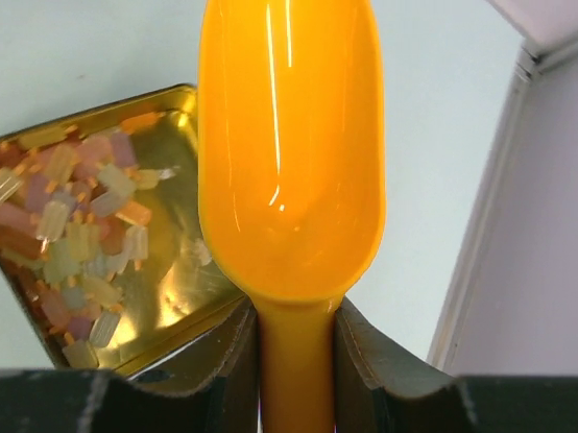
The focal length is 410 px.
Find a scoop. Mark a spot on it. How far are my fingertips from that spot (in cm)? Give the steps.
Where the fingertips would meet: at (296, 299), depth ≈ 14.9 cm
Scoop: at (291, 187), depth ≈ 11.8 cm
Forward = object depth - fingertip depth = 11.8 - 14.9 = -3.1 cm
Right of the fingertips ≈ -0.1 cm
Down from the fingertips ≈ -3.6 cm
Distance = √(forward² + right² + down²) = √((-3.1)² + (-0.1)² + (-3.6)²) = 4.8 cm
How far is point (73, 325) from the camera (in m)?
0.29
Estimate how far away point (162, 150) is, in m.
0.34
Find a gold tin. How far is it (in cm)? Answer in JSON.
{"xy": [175, 297], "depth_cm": 33.4}
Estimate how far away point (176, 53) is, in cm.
35.2
